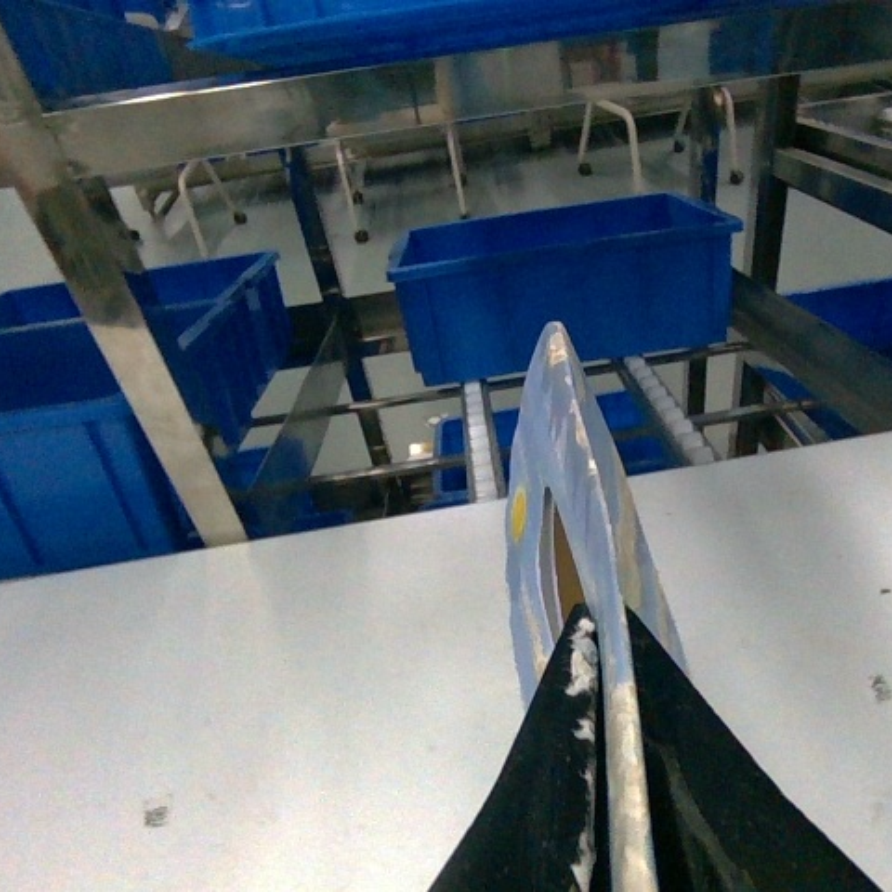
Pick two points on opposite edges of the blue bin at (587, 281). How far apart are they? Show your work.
Actual size ~ 44.3 cm
Edges: (402, 310), (729, 260)
Size in the image = sqrt((729 - 402)**2 + (310 - 260)**2) = 331 px
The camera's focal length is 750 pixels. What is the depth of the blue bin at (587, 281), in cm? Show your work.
Depth = focal length * actual size / size in the image = 750 * 44.3 / 331 = 100.4 cm
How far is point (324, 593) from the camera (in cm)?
57.1
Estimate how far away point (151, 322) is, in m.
0.513
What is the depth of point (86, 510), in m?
0.669
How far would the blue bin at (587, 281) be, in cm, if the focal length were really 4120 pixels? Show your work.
Depth = focal length * actual size / size in the image = 4120 * 44.3 / 331 = 551.4 cm
